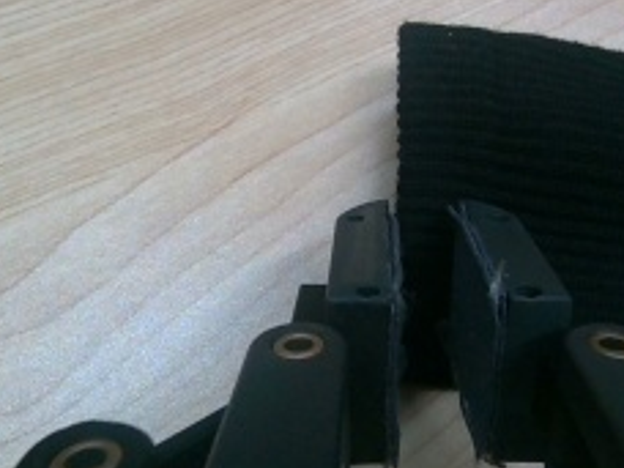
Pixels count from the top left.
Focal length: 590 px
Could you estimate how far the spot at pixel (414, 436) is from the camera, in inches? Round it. 4 inches.
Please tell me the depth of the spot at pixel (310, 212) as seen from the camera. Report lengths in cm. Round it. 13 centimeters.
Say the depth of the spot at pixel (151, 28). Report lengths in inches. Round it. 6 inches.
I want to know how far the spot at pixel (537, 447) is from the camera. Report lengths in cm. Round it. 8 centimeters.
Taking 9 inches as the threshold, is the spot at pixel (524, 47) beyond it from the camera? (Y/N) N.
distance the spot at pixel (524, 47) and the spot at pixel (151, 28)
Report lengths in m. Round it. 0.09 meters.
